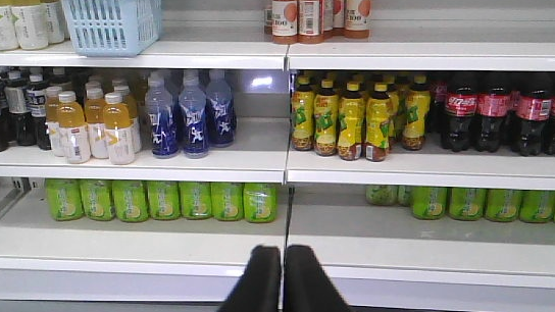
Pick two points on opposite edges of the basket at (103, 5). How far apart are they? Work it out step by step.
True size ≈ 24.6 cm
Opposite edges: (61, 5), (160, 5)
Apparent size = 160 - 61 = 99 px
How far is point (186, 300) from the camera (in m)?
1.431
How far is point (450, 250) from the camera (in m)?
1.394
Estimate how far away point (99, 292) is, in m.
1.441
